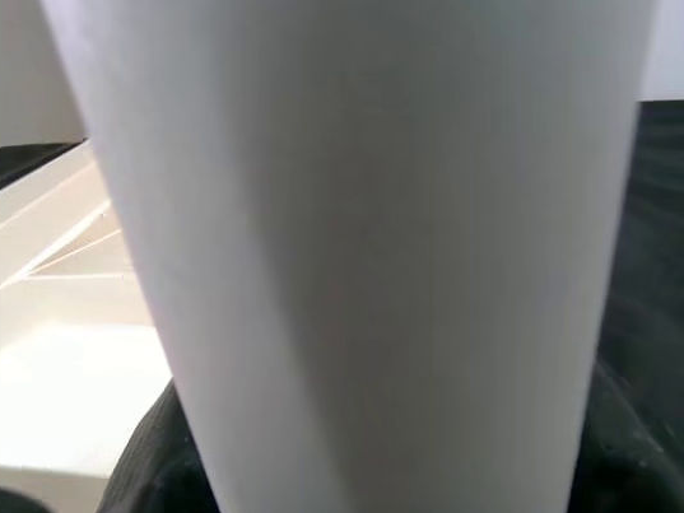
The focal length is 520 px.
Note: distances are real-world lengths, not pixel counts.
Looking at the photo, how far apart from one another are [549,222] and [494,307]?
0.010 metres

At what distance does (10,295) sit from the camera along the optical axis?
269 mm

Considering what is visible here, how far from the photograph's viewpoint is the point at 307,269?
0.167 ft

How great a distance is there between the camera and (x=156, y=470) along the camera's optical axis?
6.1 centimetres

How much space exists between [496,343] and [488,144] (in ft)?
0.070

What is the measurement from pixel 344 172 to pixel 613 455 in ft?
0.153

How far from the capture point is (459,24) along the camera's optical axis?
42 millimetres

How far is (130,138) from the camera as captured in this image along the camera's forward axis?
0.050 metres

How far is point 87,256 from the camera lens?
0.305 meters

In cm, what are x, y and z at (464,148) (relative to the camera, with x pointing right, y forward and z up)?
(1.1, 4.7, 1.0)

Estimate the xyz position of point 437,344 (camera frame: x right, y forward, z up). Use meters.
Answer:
(0.010, 0.054, -0.009)

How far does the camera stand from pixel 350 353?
0.054m

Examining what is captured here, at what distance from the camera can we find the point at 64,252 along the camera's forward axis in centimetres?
31.1

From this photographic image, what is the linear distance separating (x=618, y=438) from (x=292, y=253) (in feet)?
0.149

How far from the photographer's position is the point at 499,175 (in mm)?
48

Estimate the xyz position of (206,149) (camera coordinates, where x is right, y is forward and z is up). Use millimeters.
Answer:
(-12, 47, 10)

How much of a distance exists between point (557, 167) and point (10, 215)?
361 millimetres
